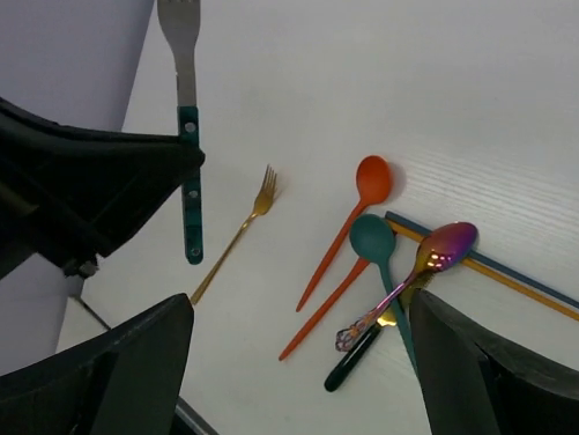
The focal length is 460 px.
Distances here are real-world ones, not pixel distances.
The vector from point <203, 30> to point <286, 155> has a length of 24.1 cm.
The vector from point <267, 2> to point <475, 386> has a length of 54.1 cm.
The vector from point <417, 433> to point <171, 380> has a length of 30.8 cm.
Point <475, 386> is at a depth of 8.4 cm.
Of point <286, 155> and point <417, 433>, the one with the larger depth is point <286, 155>.
Of point <520, 200> and point <171, 380>, the one nearer the lens is point <171, 380>.
The estimated depth of point <203, 30> from the camera is 61.7 cm.
